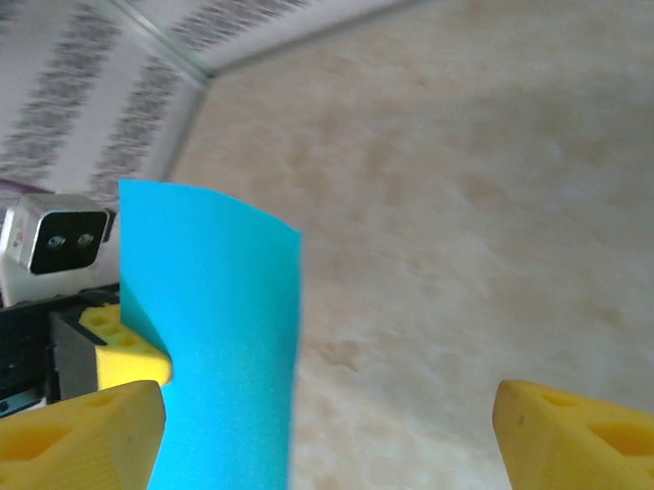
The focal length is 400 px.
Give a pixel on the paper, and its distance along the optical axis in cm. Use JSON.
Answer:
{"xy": [220, 338], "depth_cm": 20.5}

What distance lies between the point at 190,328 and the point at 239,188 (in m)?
0.419

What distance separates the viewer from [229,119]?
708mm

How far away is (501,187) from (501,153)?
3.5cm

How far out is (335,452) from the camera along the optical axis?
35.4cm

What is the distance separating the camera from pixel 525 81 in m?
0.370

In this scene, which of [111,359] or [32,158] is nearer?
[111,359]

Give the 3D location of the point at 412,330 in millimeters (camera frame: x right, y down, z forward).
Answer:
(74, 71, 352)

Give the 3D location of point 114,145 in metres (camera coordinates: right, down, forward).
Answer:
(-0.404, -0.198, 0.759)

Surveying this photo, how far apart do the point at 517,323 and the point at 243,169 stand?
1.483 feet

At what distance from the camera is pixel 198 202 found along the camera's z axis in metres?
0.200

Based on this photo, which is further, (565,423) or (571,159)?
(571,159)

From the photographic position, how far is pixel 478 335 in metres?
0.316

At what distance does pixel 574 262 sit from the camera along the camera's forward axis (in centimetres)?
29.2

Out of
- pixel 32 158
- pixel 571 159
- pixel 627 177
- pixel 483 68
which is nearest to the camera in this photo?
pixel 627 177

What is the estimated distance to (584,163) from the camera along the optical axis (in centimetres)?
31.2

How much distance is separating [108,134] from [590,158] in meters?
0.770

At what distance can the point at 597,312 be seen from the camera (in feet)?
0.893
